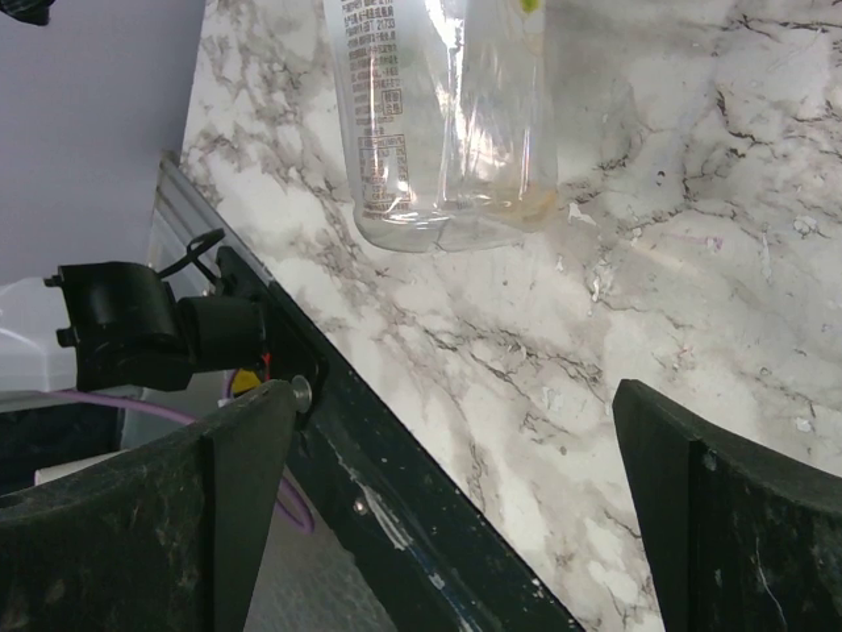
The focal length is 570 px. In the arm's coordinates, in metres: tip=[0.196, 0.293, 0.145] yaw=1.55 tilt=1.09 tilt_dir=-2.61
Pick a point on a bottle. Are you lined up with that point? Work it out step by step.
Bottle: pixel (438, 69)
Where the gripper would land if lowered vertically: (676, 356)
Offset right in the image ~ -0.002 m
Offset up in the image ~ 0.083 m
Image right, in the arm's axes = (cos(yaw), sin(yaw)) = (cos(1.55), sin(1.55)) = (0.021, 1.000)
Image up, in the arm's axes = (-sin(yaw), cos(yaw)) = (-1.000, 0.021)
Move = offset right * image right + offset up * image up = -0.002 * (0.021, 1.000) + 0.083 * (-1.000, 0.021) = (-0.083, 0.000) m
New position = tip + move = (0.196, 0.293) + (-0.083, 0.000) = (0.113, 0.293) m
Length of the move = sqrt((-0.083)**2 + 0.000**2) = 0.083 m
Lined up (within 0.02 m)? 0.083 >= 0.02, so no
